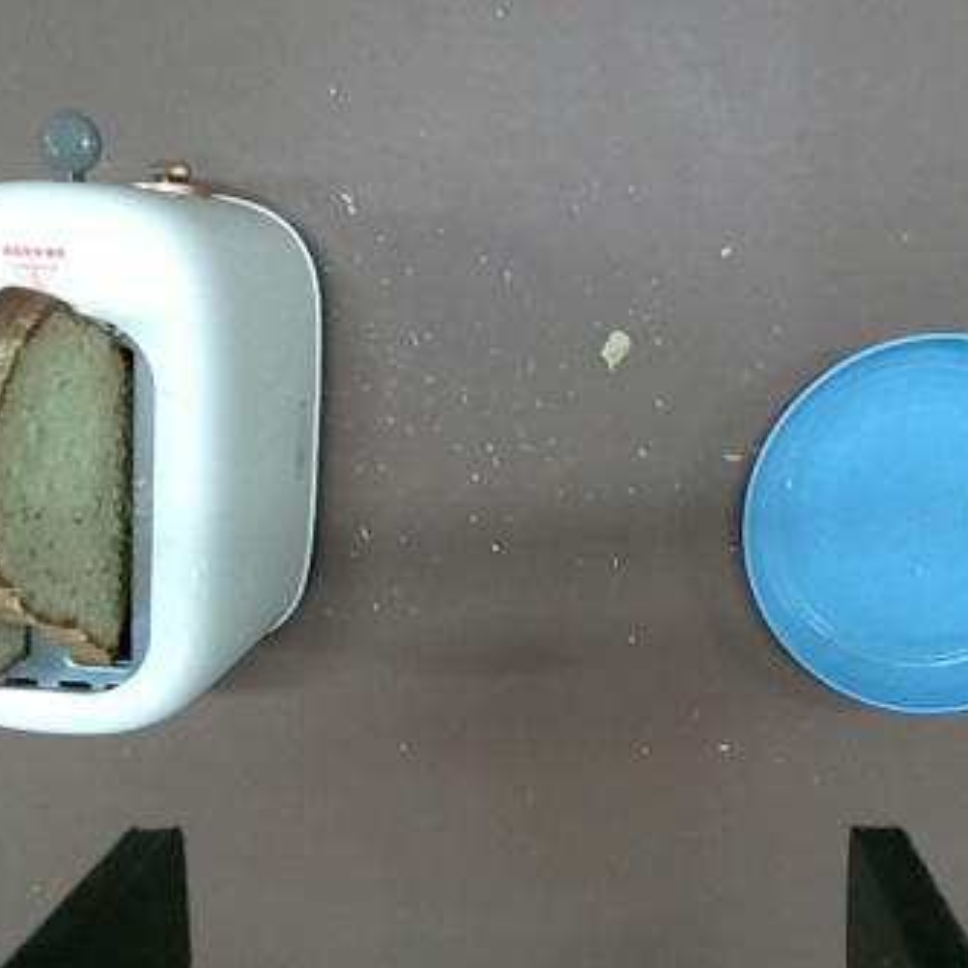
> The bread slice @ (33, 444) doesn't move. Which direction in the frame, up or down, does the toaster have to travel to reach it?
Down.
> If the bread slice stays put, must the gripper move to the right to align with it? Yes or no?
No.
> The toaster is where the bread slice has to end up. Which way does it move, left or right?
Right.
